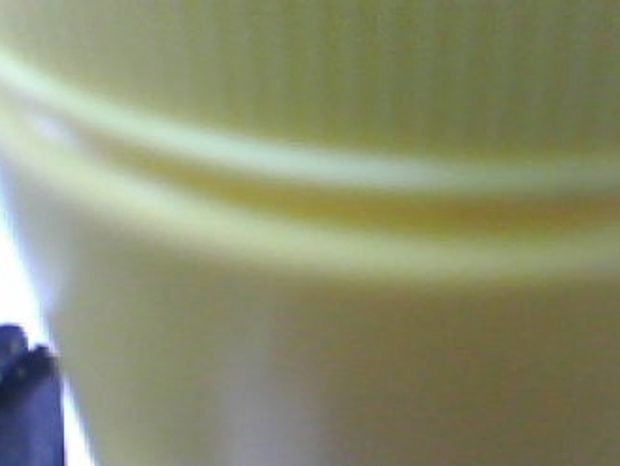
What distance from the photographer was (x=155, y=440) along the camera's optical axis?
0.103 meters

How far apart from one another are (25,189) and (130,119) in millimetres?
49

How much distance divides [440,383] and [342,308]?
1.2cm

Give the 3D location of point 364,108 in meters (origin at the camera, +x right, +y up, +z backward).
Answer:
(0.007, 0.017, -0.123)

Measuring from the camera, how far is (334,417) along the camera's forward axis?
0.086 metres

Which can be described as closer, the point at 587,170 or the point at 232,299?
the point at 232,299

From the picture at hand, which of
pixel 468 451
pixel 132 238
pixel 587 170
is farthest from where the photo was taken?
pixel 587 170

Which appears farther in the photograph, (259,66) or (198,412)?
(259,66)

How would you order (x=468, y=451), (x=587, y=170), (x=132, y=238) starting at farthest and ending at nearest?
(x=587, y=170), (x=132, y=238), (x=468, y=451)

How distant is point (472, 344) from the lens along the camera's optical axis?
0.278 ft

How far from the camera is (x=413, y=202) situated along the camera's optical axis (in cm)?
12.0

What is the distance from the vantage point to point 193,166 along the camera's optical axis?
13.0 centimetres

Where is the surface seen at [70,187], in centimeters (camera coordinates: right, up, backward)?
(-3.7, 0.7, -14.3)

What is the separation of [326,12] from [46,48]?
0.063m

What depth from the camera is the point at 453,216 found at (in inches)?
4.46

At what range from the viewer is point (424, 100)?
0.404 feet

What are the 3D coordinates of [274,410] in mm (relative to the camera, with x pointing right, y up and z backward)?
(-3, -16, -89)

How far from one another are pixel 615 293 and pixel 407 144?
0.039m

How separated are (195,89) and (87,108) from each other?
0.027 m

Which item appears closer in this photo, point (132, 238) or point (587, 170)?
point (132, 238)

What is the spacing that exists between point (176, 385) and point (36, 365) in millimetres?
21

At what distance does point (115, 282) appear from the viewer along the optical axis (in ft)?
0.364

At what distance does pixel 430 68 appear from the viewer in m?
0.122
